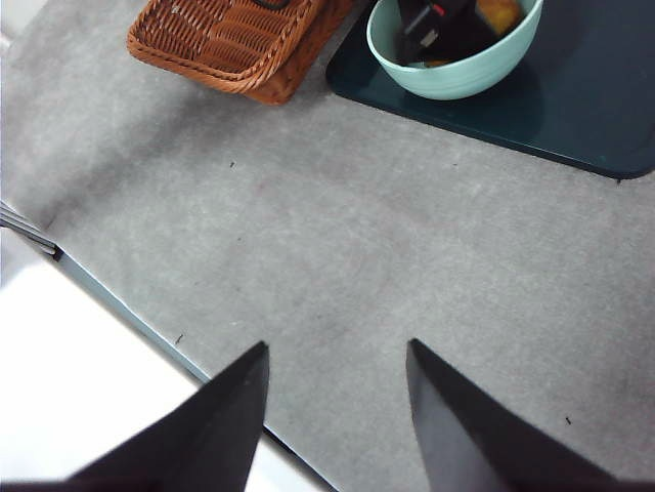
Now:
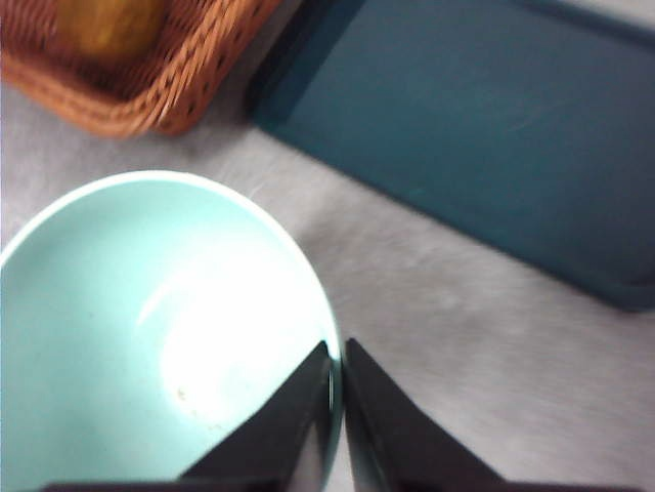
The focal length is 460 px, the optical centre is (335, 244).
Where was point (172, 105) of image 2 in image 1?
[276, 66]
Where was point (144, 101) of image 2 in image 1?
[258, 65]
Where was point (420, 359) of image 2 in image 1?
[452, 229]
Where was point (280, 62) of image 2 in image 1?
[351, 46]
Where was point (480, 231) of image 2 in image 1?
[499, 135]
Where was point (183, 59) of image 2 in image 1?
[283, 39]
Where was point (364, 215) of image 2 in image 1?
[412, 138]
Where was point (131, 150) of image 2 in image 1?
[249, 119]
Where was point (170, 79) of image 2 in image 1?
[274, 51]
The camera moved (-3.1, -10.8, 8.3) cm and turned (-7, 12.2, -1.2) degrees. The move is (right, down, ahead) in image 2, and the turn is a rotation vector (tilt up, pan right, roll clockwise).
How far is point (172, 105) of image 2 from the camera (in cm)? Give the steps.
Match in image 1: (276, 66)
Lens distortion: small
With the camera's turn undone = (276, 66) rotated by (7, -12.2, 1.2) degrees = (170, -17)
Disparity in y = -17 - 105 = -122 px
Pixels from centre = -17 - 244 = -261 px
Depth = (focal length * move down - pixels from centre * move ahead) / disparity = (460 * (-10.8) - (-261) * 8.3) / (-122) = (-4968 - (-2166.3)) / (-122) = -2801.7 / (-122) = 23.0 cm
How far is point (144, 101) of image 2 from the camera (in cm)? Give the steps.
Match in image 1: (258, 65)
Lens distortion: small
With the camera's turn undone = (258, 65) rotated by (7, -12.2, 1.2) degrees = (149, -20)
Disparity in y = -20 - 101 = -121 px
Pixels from centre = -20 - 244 = -264 px
Depth = (focal length * move down - pixels from centre * move ahead) / disparity = (460 * (-10.8) - (-264) * 8.3) / (-121) = (-4968 - (-2191.2)) / (-121) = -2776.8 / (-121) = 22.9 cm
